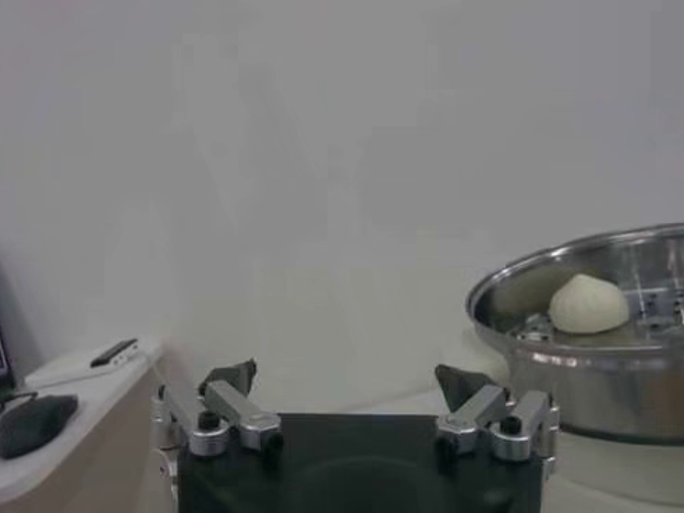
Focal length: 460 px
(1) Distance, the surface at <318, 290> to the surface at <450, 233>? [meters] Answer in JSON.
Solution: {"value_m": 0.224}
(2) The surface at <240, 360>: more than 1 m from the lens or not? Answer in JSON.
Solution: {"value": false}
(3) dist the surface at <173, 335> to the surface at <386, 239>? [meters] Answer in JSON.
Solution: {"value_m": 0.389}
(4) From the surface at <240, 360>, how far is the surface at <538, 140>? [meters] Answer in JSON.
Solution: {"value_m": 0.576}
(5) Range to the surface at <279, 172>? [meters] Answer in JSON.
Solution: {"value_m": 0.699}
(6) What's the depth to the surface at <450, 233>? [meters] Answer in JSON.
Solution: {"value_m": 0.703}
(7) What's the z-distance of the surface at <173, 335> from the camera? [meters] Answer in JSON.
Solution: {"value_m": 0.761}
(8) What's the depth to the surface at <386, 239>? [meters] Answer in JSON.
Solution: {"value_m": 0.711}
